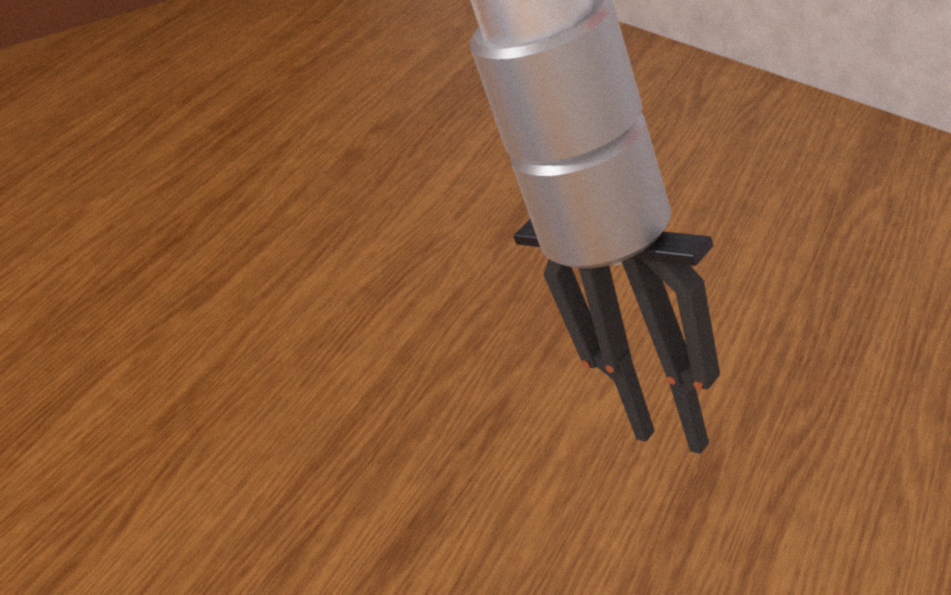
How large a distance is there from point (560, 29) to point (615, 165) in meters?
0.065

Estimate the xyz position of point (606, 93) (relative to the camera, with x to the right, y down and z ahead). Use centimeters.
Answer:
(5.5, -8.5, 57.6)

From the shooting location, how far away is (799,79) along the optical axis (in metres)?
3.044

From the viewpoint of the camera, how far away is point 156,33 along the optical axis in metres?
3.628

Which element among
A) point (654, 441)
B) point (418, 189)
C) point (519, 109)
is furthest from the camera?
point (418, 189)

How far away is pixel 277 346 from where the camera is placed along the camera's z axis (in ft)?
7.460

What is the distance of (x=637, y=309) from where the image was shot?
2.293 metres

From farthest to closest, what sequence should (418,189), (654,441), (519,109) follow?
1. (418,189)
2. (654,441)
3. (519,109)

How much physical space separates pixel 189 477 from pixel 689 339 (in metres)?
1.467

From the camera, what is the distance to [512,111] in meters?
0.582

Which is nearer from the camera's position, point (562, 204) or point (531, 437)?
point (562, 204)

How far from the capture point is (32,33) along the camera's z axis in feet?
11.964

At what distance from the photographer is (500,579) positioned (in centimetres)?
176.3

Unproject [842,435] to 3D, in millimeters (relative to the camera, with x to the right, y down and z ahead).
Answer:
(520, 196, 1965)

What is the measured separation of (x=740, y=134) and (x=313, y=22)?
4.240ft

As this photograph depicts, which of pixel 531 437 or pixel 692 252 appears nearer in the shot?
pixel 692 252

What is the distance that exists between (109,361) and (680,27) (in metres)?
1.663

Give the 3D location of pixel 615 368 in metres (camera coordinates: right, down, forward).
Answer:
(0.069, 0.035, 0.684)

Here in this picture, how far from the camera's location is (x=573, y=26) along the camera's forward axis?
1.847 ft

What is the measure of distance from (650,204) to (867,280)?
1.806 m

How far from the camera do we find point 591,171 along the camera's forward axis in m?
0.588

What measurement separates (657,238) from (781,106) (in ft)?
7.934

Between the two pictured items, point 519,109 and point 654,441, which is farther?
point 654,441
